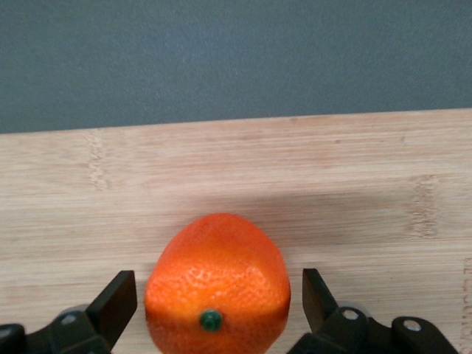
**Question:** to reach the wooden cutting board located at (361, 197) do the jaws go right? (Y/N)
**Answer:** Y

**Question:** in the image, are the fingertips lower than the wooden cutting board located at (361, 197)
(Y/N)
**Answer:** Y

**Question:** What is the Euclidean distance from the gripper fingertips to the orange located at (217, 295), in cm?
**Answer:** 5.6

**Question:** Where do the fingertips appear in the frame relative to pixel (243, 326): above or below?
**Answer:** above

